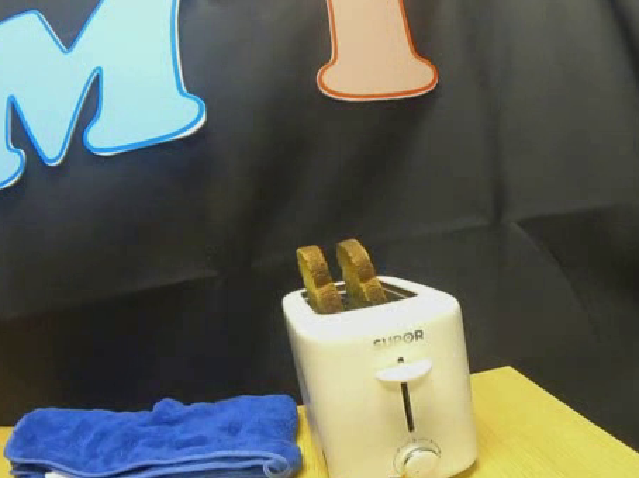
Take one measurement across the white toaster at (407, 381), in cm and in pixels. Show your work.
True size ≈ 12.1 cm
Opposite edges: (303, 399), (469, 371)
Apparent size = √((469 − 303)² + (399 − 371)²) = 168 px
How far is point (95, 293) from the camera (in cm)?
45.3
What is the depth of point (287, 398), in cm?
49.6
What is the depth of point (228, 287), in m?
0.49
